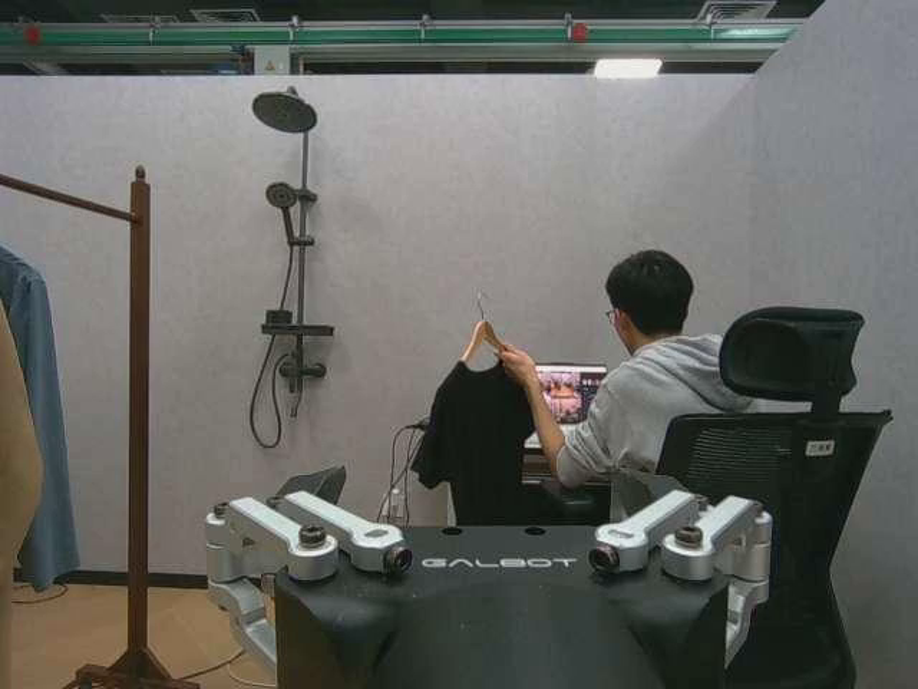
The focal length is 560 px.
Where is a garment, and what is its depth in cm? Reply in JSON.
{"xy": [479, 429], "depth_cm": 135.0}
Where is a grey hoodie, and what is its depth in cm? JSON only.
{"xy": [670, 379], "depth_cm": 117.6}
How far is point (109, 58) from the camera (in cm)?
408.3
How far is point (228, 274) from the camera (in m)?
2.39
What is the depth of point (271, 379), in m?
2.38
